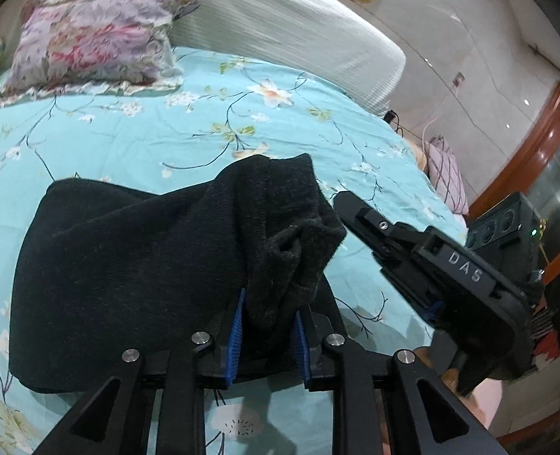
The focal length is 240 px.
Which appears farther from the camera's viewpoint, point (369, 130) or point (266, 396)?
point (369, 130)

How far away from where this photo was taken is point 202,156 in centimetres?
27.8

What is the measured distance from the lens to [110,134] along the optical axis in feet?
0.80

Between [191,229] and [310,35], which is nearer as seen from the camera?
[191,229]

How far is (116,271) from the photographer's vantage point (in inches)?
3.88

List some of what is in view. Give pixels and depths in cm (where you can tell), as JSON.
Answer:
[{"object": "ribbed headboard", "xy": [294, 27]}, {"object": "floral pillow", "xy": [92, 38]}, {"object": "black knit pants", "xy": [130, 267], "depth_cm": 10.3}]

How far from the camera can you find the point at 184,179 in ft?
0.81

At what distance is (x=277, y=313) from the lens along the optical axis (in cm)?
10.2

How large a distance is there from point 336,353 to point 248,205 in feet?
0.27

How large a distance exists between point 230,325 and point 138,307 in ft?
0.18

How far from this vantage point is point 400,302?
0.24m

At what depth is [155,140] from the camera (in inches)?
10.56

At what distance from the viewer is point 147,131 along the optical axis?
274 millimetres

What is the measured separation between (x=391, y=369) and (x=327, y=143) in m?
0.41

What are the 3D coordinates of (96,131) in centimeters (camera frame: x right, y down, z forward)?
(-25.0, -13.6, 23.3)

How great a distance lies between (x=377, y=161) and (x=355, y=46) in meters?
0.43

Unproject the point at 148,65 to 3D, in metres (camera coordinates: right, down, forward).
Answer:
(-0.240, -0.305, 0.312)

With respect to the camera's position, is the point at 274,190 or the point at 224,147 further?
the point at 224,147
